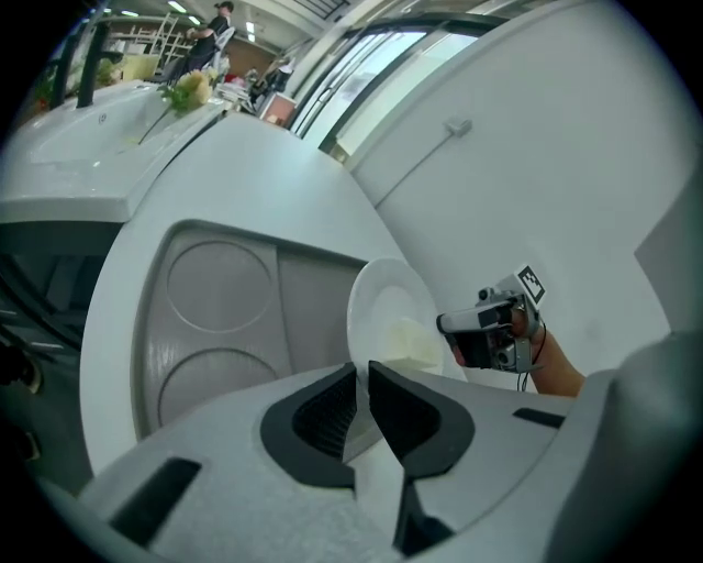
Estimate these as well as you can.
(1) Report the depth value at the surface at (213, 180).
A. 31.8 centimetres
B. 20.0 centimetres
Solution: B
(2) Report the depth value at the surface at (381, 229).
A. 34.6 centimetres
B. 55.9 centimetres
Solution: B
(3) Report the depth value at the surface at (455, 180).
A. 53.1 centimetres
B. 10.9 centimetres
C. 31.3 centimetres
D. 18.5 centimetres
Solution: A
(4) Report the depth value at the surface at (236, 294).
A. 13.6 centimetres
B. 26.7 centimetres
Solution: A
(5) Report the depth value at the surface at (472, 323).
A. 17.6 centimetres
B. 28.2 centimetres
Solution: A
